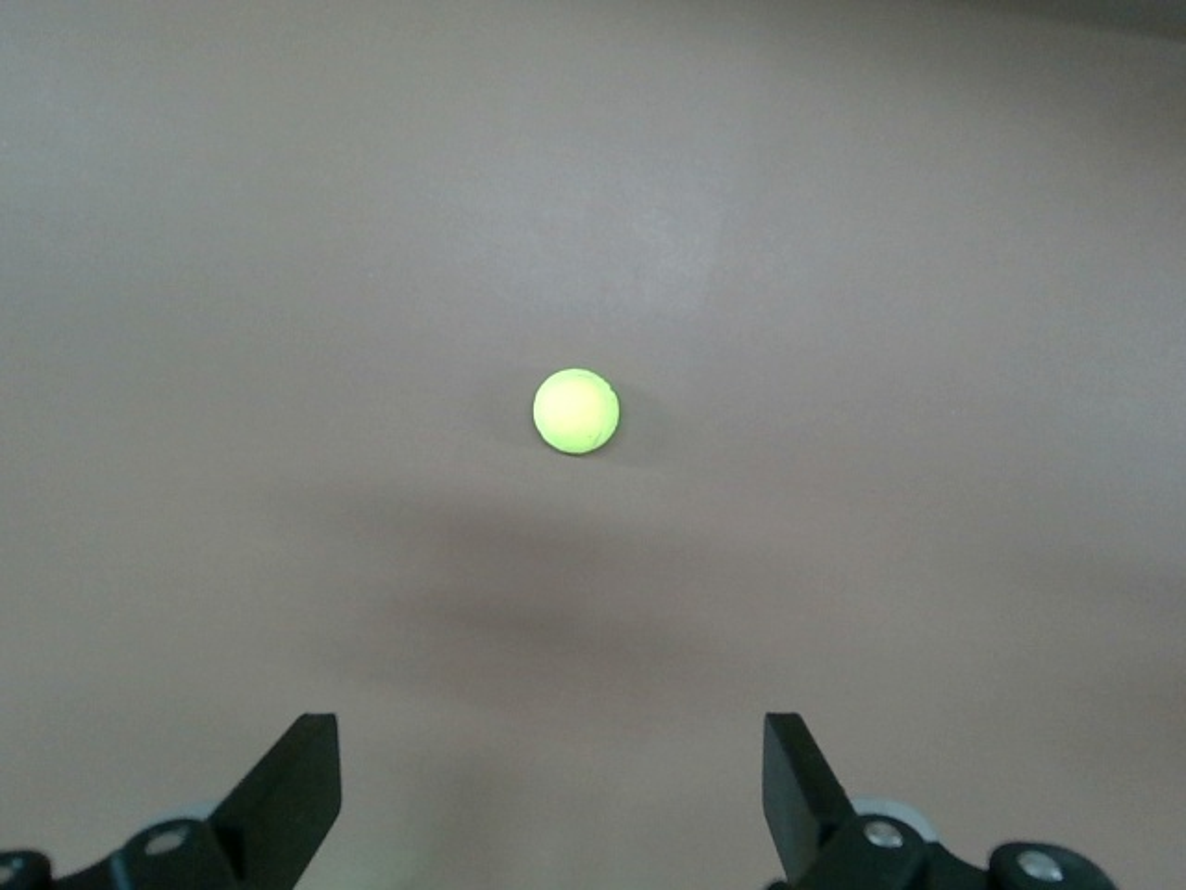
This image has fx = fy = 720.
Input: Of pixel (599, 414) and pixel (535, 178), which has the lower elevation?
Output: pixel (535, 178)
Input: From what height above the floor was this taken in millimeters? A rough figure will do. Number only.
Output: 588
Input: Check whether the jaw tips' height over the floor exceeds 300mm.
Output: yes
